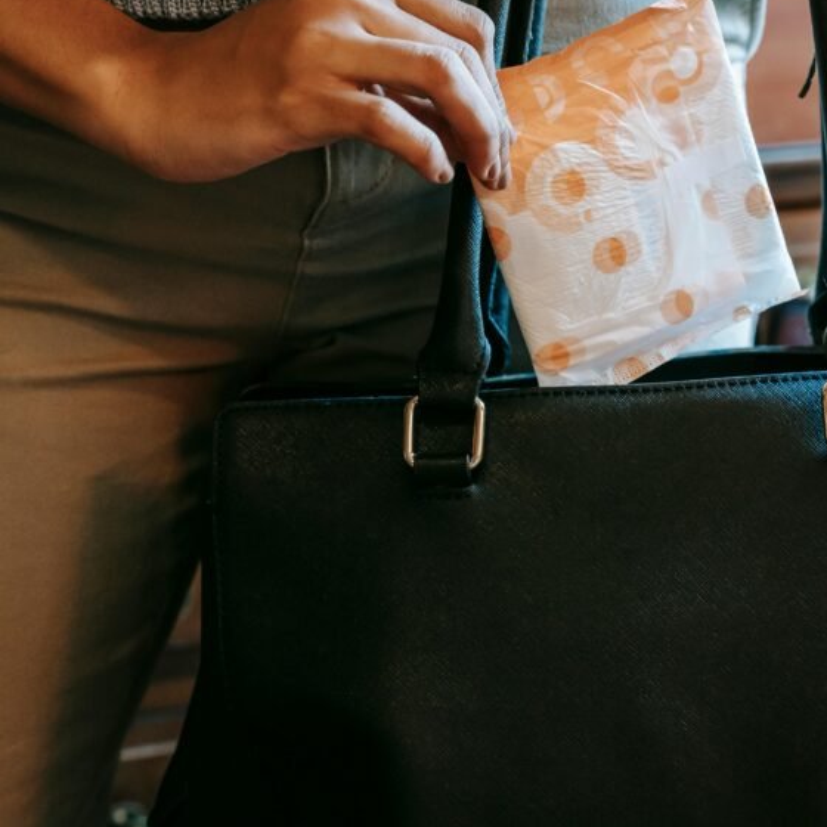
Can I get the width of the panty liner package located at 632,198? No need to be exact. Say it as you would aloud.
Ninety millimetres.
How far away does the panty liner package located at 632,198 sit from the point where this was shot? No need to be exact. Say it as you would aloud.
Six hundred fourteen millimetres.
